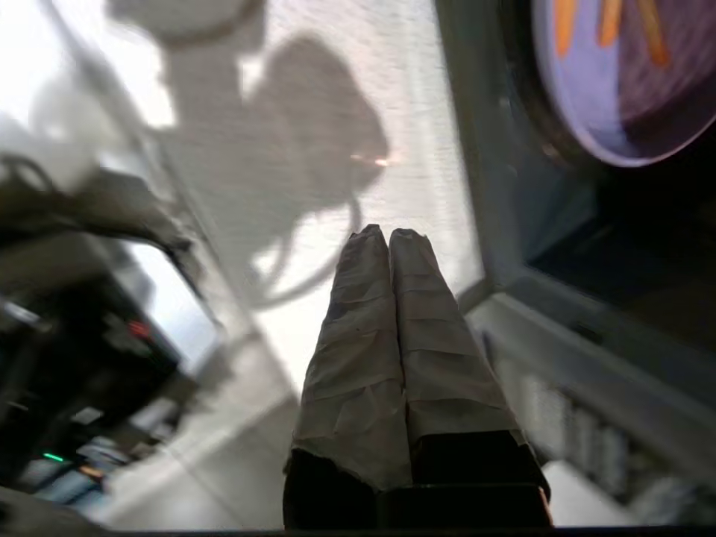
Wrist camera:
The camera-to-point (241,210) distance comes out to 30 centimeters.
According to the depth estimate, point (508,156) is 30 centimeters from the camera.
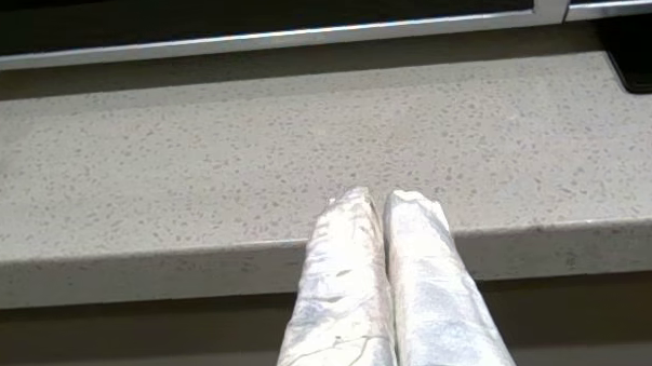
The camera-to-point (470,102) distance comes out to 44 centimeters.
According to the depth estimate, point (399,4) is 43 centimeters from the camera.
